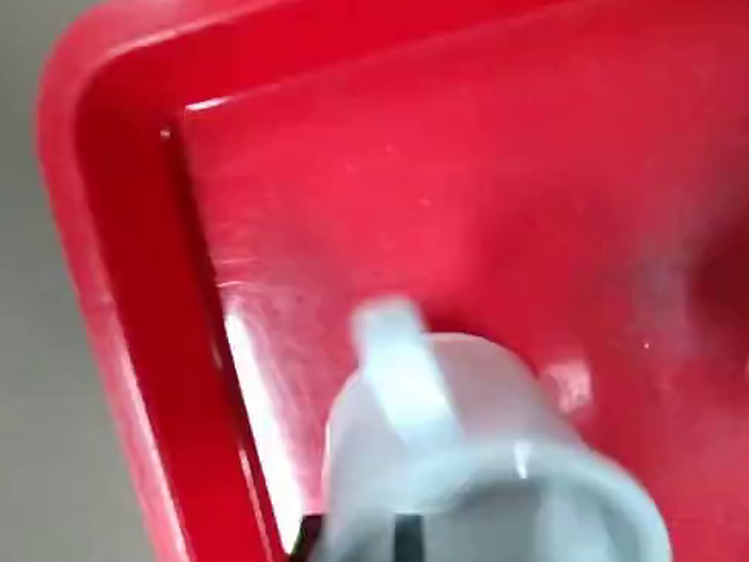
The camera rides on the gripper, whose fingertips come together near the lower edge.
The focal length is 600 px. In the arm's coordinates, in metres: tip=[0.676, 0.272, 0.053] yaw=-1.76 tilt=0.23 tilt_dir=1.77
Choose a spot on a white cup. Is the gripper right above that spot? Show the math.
White cup: at (445, 431)
Spot straight below the gripper: (364, 542)
Error right in the picture ~ 0.021 m
Error up in the picture ~ 0.033 m
Picture right, in the arm's axes = (cos(yaw), sin(yaw)) = (cos(-1.76), sin(-1.76)) = (-0.188, -0.982)
Picture up, in the arm's axes = (-sin(yaw), cos(yaw)) = (0.982, -0.188)
Move = error right * picture right + error up * picture up = 0.021 * (-0.188, -0.982) + 0.033 * (0.982, -0.188) = (0.028, -0.027) m
Goal = tip + move = (0.676, 0.272) + (0.028, -0.027) = (0.704, 0.245) m
Distance to move = sqrt(0.028**2 + (-0.027)**2) = 0.039 m
Lined up (within 0.02 m)? 0.039 >= 0.02, so no
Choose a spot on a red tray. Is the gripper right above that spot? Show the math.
Red tray: at (616, 167)
Spot straight below the gripper: (364, 542)
Error right in the picture ~ 0.063 m
Error up in the picture ~ 0.096 m
Picture right, in the arm's axes = (cos(yaw), sin(yaw)) = (cos(-1.76), sin(-1.76)) = (-0.188, -0.982)
Picture up, in the arm's axes = (-sin(yaw), cos(yaw)) = (0.982, -0.188)
Move = error right * picture right + error up * picture up = 0.063 * (-0.188, -0.982) + 0.096 * (0.982, -0.188) = (0.082, -0.080) m
Goal = tip + move = (0.676, 0.272) + (0.082, -0.080) = (0.758, 0.192) m
Distance to move = sqrt(0.082**2 + (-0.080)**2) = 0.115 m
Lined up (within 0.02 m)? 0.115 >= 0.02, so no
